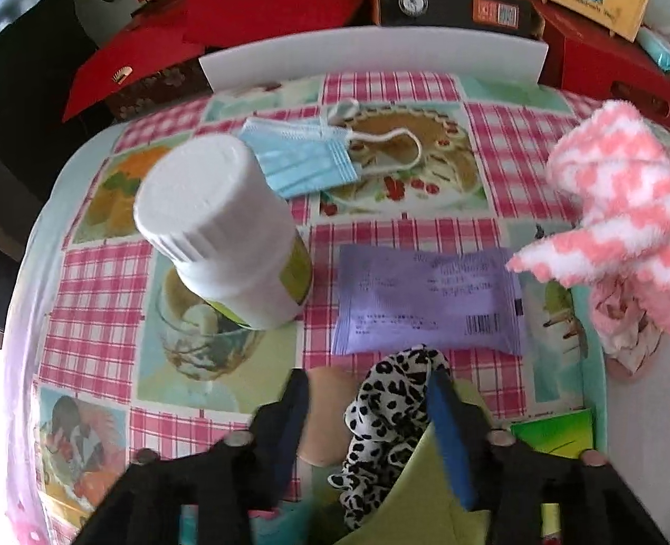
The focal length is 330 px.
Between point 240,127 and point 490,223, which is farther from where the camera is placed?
point 240,127

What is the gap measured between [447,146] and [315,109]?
11.7 centimetres

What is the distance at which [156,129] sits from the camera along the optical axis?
29.1cm

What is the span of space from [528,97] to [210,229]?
307mm

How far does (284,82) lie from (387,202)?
0.186m

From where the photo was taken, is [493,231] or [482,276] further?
[493,231]

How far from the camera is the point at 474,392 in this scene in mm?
133

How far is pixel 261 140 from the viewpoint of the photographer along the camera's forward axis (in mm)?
223

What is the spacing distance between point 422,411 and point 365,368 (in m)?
0.050

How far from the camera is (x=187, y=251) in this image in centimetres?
10.2

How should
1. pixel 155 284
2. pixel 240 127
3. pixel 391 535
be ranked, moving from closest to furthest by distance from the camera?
pixel 391 535, pixel 155 284, pixel 240 127

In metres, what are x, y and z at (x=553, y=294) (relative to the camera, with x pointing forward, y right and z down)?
(0.165, 0.133, 0.011)

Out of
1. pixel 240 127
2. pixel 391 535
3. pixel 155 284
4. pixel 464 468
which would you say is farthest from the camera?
pixel 240 127

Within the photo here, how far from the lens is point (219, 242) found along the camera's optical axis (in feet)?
0.344

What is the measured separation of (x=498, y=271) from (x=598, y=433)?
4.16 inches

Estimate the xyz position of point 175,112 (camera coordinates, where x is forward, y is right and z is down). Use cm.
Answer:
(29.8, -17.9, -17.8)

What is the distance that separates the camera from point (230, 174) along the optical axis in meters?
0.102

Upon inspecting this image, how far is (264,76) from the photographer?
12.96 inches

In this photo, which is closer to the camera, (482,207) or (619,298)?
(619,298)

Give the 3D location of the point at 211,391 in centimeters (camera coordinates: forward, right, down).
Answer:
(17.3, -7.4, 6.8)

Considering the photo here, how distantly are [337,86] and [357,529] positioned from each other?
1.053 ft

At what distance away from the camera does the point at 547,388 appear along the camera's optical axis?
0.468ft

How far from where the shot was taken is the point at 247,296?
0.134m
